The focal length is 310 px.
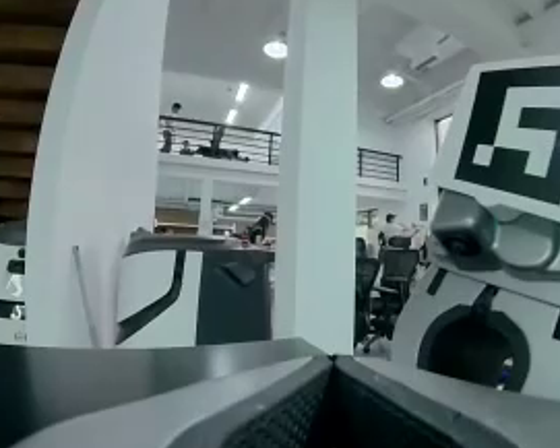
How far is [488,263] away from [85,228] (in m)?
1.546

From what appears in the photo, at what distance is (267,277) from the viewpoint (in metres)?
1.418

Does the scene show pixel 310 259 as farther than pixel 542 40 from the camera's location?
No

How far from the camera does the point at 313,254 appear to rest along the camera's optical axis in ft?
3.210

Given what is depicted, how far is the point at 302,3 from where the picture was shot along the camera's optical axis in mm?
1075

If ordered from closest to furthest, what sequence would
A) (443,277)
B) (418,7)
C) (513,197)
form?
(513,197), (443,277), (418,7)

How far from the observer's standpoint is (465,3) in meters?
1.386

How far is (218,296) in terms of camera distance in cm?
133.7

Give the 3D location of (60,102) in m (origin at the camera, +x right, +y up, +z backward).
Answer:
(-0.787, 0.415, -0.970)

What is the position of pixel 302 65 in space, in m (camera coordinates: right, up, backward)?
(0.069, 0.559, -1.017)

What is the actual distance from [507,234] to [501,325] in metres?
0.040

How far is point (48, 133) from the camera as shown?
0.958 metres

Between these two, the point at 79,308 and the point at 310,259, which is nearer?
the point at 310,259

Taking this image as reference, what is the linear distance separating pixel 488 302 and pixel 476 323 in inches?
0.53

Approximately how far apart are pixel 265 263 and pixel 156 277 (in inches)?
18.69

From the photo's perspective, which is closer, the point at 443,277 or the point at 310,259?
the point at 443,277

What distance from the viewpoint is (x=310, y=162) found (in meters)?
0.991

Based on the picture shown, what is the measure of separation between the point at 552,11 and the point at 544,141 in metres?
2.472

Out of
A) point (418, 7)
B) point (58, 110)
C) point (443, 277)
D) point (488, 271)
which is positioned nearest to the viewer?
point (488, 271)

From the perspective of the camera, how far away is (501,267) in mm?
111

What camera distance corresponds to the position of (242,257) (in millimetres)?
1369

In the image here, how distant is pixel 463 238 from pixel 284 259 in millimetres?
974

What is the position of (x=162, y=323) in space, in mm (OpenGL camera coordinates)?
(-501, -418, -1283)
